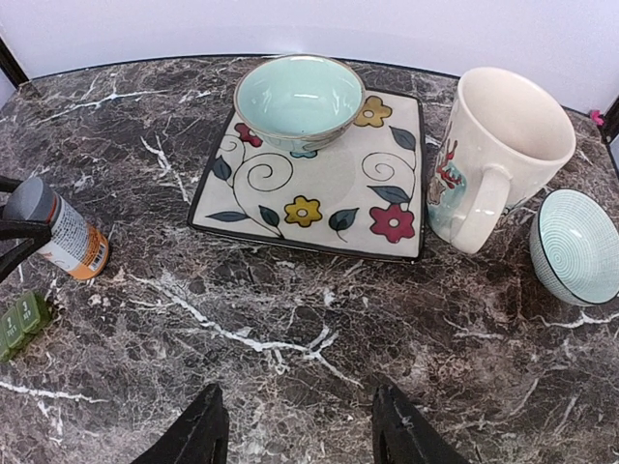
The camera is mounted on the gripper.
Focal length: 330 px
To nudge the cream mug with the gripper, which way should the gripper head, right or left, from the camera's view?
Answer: right
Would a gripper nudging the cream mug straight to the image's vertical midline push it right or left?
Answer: left
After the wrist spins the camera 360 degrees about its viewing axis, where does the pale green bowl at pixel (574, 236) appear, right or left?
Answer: right
